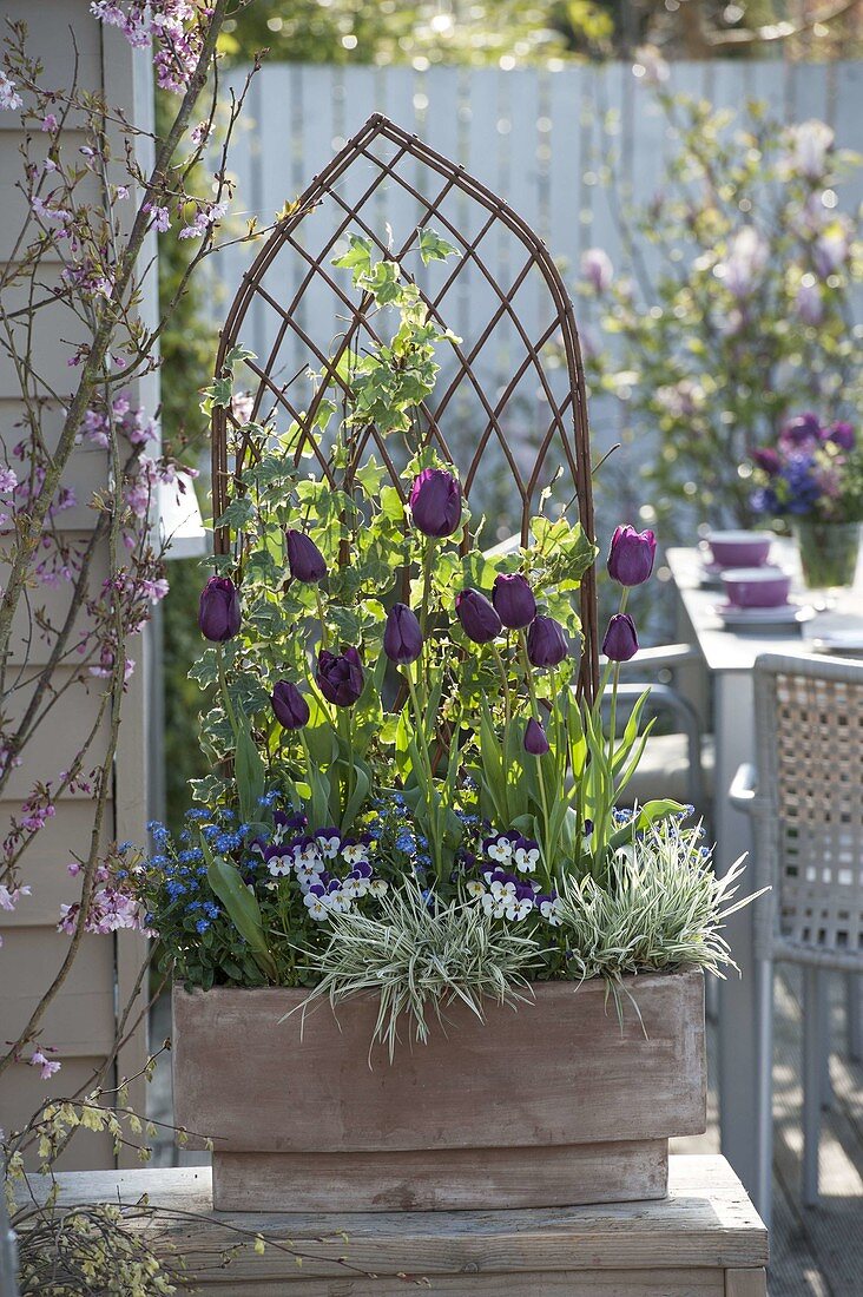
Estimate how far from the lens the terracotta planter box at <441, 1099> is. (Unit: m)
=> ~2.09 m.
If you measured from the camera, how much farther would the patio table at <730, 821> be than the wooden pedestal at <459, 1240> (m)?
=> ~0.91 m.
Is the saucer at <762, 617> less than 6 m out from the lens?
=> Yes.
